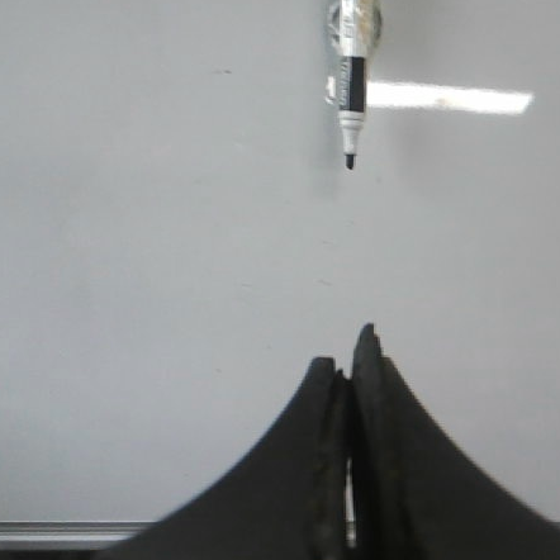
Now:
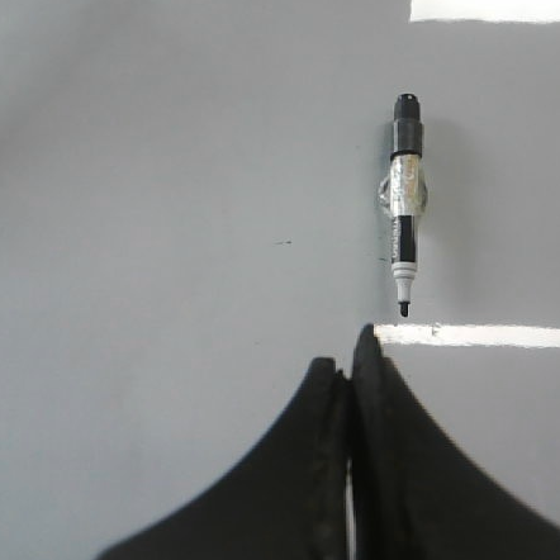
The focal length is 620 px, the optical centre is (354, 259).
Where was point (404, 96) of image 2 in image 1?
out of view
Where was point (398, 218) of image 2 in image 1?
[348, 59]
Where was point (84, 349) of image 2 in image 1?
[9, 182]
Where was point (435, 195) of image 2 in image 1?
[388, 23]
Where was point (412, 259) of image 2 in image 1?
[361, 108]
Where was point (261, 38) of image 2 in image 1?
out of view
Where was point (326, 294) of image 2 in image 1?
[268, 135]
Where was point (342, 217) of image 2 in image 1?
[287, 47]
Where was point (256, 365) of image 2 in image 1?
[196, 207]
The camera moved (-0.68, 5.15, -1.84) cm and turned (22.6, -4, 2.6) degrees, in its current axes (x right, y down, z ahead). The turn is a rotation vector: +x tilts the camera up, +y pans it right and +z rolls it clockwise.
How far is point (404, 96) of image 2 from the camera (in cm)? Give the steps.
In image 1: out of view, so can't triangulate
Estimated depth ~ 37.4 cm
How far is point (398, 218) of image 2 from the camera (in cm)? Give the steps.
In image 1: (348, 59)
Lens distortion: small
With the camera's turn undone = (348, 59) rotated by (-22.6, 4, -2.6) degrees = (388, 310)
Disparity in y = 310 - 218 = 92 px
Pixels from centre = 310 - 259 = 51 px
Depth = (focal length * move down - pixels from centre * move ahead) / disparity = (620 * 5.15 - 51 * (-1.84)) / 92 = (3193 - (-93.84)) / 92 = 3286.84 / 92 = 35.7 cm
